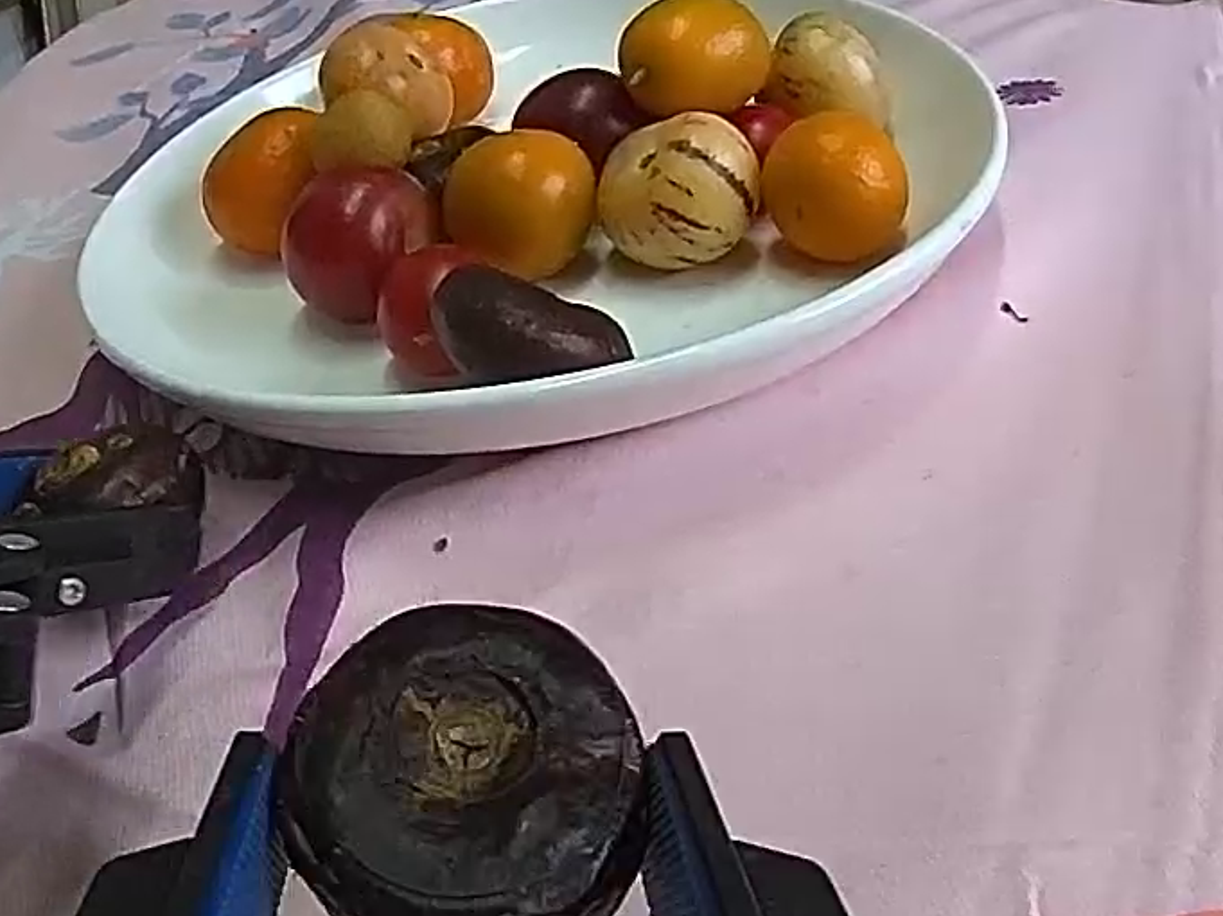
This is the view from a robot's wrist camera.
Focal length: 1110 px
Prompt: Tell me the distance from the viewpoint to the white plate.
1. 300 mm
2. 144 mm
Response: 1

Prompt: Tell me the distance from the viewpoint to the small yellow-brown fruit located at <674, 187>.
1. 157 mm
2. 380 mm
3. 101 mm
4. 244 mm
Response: 4

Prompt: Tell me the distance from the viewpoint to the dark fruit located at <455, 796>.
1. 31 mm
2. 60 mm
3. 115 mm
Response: 3

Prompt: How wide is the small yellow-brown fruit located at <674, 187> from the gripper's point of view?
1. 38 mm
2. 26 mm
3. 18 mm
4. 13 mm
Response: 1

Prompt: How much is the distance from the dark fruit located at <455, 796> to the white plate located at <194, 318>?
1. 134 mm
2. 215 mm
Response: 2

